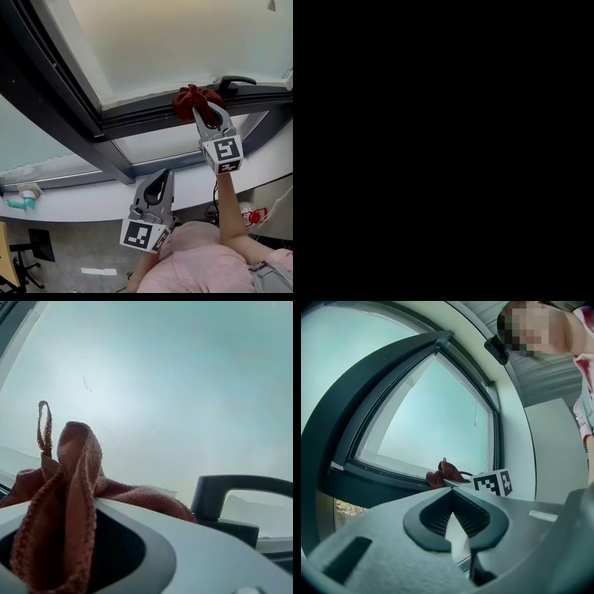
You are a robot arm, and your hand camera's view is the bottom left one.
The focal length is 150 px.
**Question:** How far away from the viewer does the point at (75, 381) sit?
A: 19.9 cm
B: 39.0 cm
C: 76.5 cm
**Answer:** A

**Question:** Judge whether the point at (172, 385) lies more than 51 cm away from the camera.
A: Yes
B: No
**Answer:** B

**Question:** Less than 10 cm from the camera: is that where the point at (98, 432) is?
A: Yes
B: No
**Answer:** B

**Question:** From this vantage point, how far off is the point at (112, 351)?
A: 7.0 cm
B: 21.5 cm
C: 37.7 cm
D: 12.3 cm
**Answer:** B

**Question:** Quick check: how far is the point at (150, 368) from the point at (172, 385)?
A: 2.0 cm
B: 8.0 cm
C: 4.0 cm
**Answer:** C

